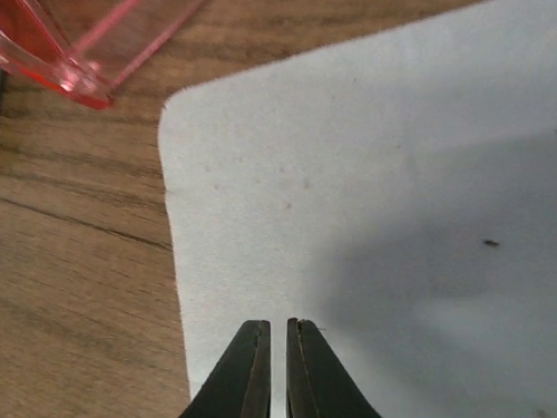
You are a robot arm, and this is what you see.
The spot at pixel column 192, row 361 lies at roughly 13.2 cm from the camera.
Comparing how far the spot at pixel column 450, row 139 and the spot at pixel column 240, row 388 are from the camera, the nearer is the spot at pixel column 240, row 388.
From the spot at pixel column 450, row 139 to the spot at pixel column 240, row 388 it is 7.0 cm.
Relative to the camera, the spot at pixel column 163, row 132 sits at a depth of 13.3 cm.
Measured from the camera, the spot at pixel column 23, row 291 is 16.4 cm away.
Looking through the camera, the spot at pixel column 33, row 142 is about 15.9 cm away.
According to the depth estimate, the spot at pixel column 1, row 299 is 17.0 cm from the camera.
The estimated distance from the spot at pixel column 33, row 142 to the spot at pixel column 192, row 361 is 10.0 cm.
